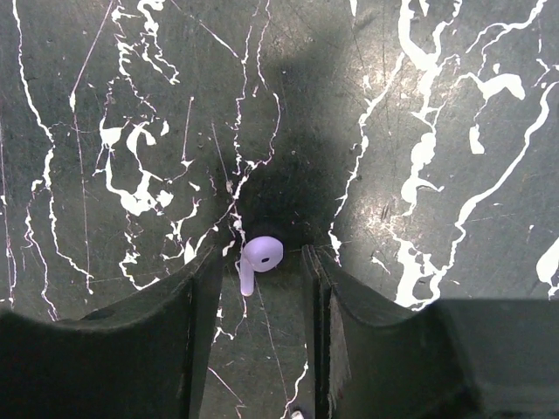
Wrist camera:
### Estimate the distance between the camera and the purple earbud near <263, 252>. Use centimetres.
15 cm

